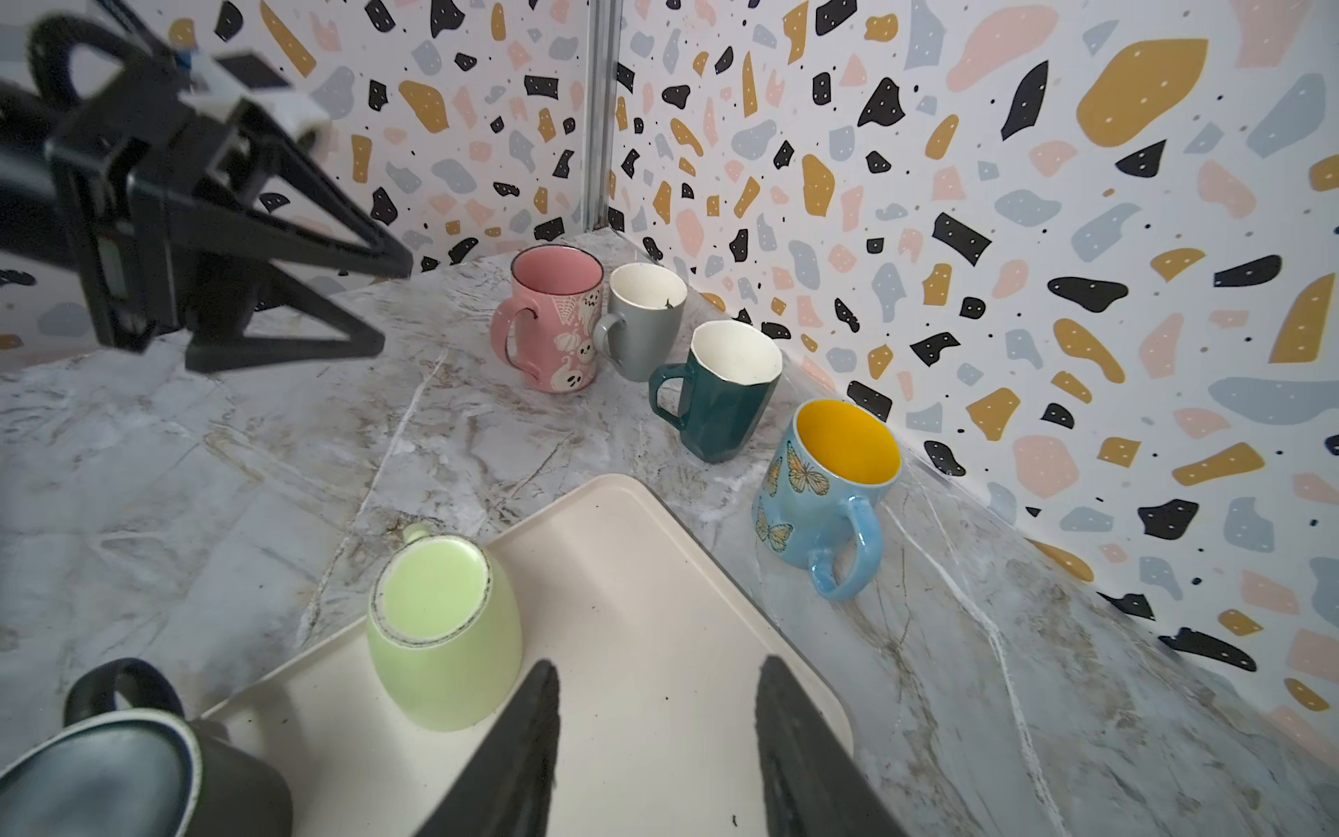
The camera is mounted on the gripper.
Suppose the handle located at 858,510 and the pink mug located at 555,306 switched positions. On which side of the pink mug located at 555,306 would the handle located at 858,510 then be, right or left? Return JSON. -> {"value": "left"}
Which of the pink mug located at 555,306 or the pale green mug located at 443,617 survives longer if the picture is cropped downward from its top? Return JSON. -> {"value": "the pale green mug"}
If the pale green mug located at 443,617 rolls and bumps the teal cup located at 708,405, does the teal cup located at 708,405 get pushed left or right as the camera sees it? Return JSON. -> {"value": "right"}
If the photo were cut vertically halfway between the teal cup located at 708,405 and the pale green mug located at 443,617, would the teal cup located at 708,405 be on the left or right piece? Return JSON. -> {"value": "right"}
